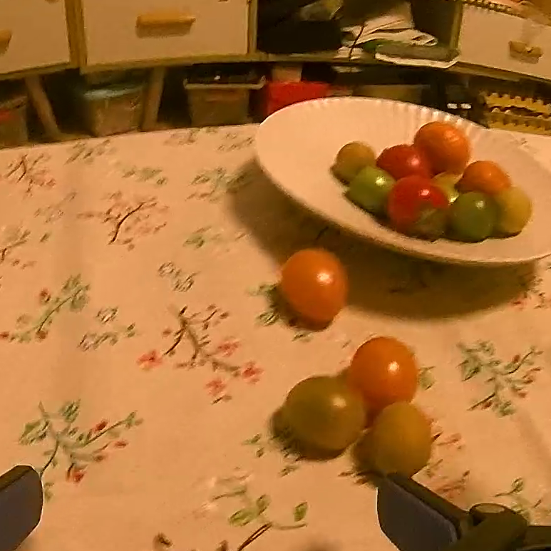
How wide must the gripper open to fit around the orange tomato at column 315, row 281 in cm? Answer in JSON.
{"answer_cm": 3.5}

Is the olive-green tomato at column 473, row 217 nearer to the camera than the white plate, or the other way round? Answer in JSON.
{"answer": "olive-green tomato"}

